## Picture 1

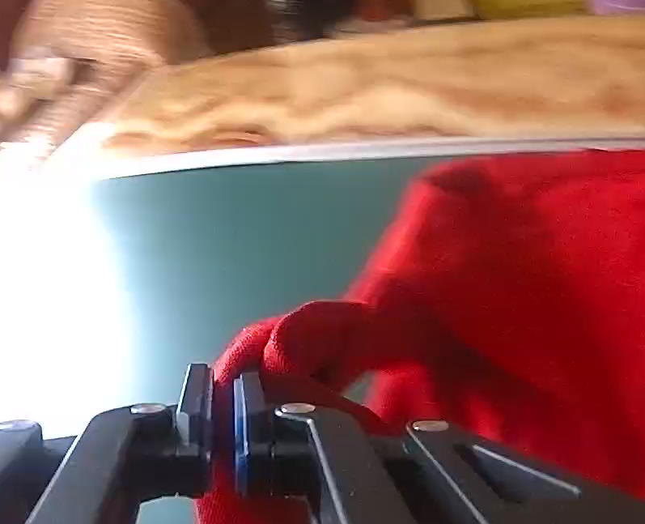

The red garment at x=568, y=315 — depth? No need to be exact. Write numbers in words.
twenty-eight centimetres
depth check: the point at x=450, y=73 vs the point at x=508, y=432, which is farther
the point at x=450, y=73
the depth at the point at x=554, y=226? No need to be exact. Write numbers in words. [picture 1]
thirty-three centimetres
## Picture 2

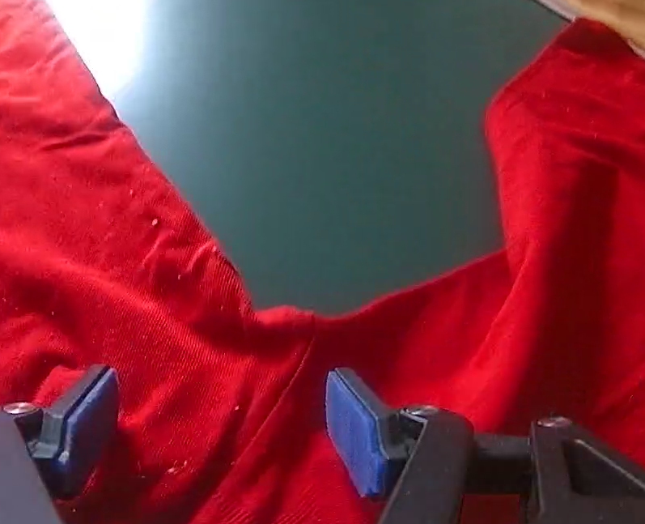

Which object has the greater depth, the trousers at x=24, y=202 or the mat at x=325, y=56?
the mat
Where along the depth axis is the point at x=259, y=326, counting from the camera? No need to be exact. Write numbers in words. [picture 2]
nineteen centimetres
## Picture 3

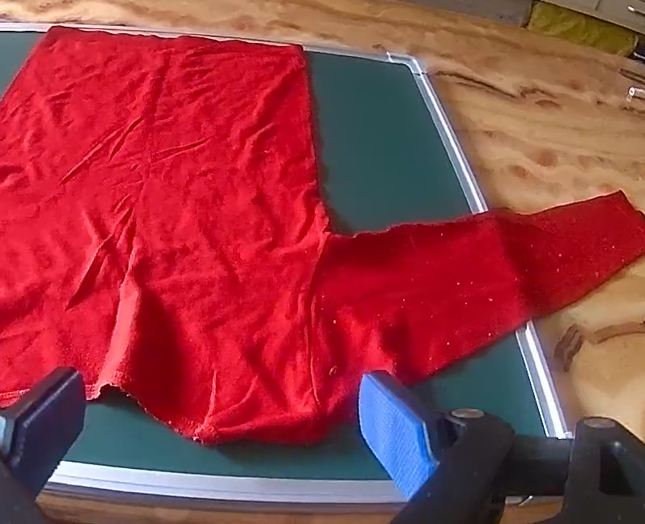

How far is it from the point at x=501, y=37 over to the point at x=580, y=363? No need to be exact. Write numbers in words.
sixty-eight centimetres
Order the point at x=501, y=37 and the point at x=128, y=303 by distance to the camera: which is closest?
the point at x=128, y=303
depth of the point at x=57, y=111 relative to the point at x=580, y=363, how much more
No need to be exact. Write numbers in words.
eight centimetres
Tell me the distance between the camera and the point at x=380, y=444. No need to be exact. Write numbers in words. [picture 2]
eleven centimetres
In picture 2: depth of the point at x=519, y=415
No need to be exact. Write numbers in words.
seventeen centimetres
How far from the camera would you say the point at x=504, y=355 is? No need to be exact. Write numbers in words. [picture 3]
forty-five centimetres
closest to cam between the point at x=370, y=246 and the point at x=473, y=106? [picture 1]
the point at x=370, y=246
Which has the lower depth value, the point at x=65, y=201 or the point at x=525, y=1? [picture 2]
the point at x=65, y=201
